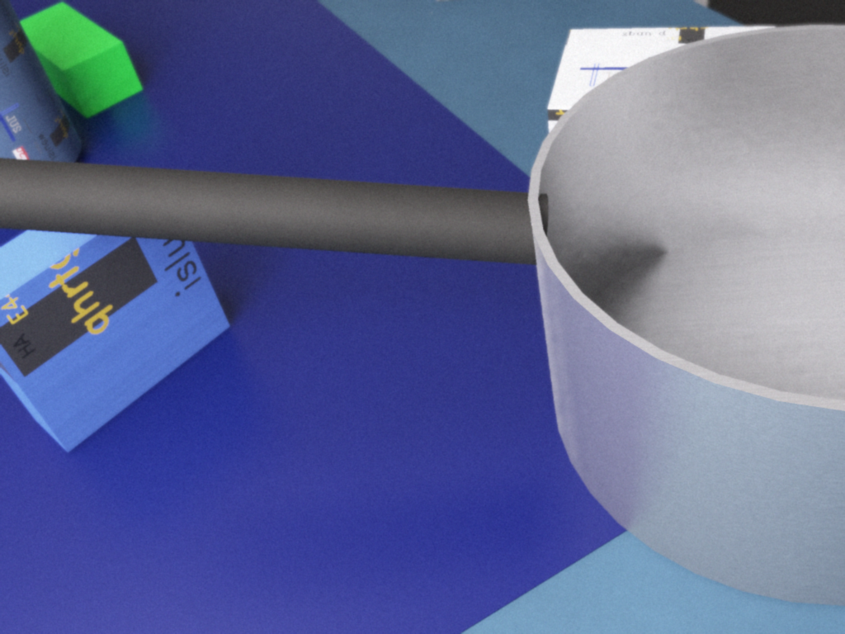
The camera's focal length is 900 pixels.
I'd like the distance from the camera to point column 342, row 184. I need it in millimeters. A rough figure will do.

271mm

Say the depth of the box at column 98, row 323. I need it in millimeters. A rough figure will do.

338mm

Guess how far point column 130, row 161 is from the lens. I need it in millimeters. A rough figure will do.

497mm

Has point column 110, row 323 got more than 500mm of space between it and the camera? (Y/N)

N

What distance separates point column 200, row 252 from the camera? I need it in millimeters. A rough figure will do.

430mm

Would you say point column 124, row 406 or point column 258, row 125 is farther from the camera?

Point column 258, row 125

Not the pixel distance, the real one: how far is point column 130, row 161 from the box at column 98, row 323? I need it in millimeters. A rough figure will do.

186mm

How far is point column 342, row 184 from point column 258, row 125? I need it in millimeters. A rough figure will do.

250mm

